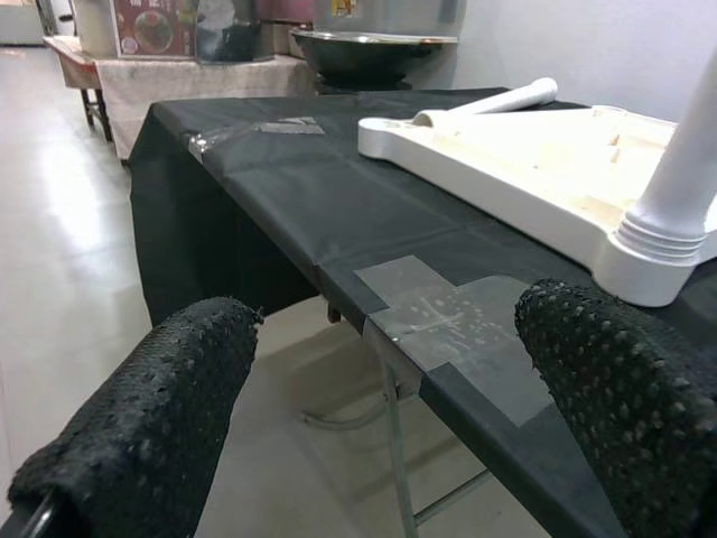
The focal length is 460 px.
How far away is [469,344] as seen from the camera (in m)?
0.259

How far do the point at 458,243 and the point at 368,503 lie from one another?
26.57 inches

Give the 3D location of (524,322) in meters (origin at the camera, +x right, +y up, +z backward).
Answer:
(0.036, -0.014, -0.103)

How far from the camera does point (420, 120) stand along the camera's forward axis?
1.862 ft

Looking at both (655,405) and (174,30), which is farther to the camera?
(174,30)

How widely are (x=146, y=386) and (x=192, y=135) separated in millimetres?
547

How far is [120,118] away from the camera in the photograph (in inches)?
40.81

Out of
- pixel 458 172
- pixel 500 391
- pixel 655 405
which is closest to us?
pixel 655 405

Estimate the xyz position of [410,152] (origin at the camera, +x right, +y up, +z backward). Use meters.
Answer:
(0.050, 0.120, -0.494)

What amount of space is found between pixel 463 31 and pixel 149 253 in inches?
35.17

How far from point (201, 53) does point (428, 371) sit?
3.675ft

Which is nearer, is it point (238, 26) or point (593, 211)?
point (593, 211)

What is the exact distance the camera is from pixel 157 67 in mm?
1048

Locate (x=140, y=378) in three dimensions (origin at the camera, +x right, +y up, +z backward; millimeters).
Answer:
(-33, -17, -66)

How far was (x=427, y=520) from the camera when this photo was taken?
80.1 cm

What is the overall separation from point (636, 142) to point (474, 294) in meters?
0.531

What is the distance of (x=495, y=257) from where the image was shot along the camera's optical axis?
35.9 cm

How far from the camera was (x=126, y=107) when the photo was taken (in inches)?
40.75

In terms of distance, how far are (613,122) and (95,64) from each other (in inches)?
40.67

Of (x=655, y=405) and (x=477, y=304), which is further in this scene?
(x=477, y=304)

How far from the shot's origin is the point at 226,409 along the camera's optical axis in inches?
3.41

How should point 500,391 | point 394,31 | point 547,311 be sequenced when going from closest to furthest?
point 547,311 → point 500,391 → point 394,31

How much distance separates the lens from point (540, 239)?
1.261ft
